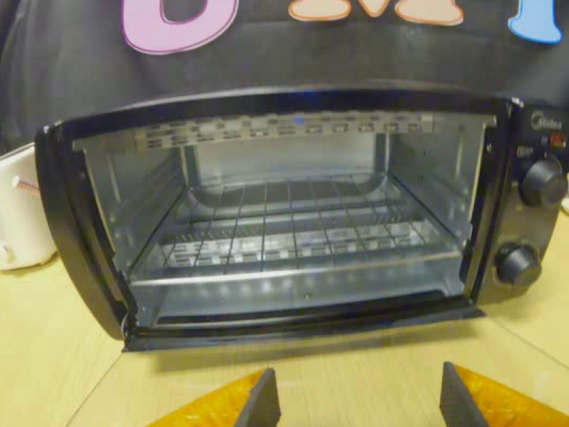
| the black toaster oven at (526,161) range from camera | 7.0 in. |
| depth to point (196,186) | 15.5 in. |
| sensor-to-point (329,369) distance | 9.0 in. |
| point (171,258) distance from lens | 11.6 in. |
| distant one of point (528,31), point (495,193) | Point (528,31). |
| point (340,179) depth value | 16.5 in. |
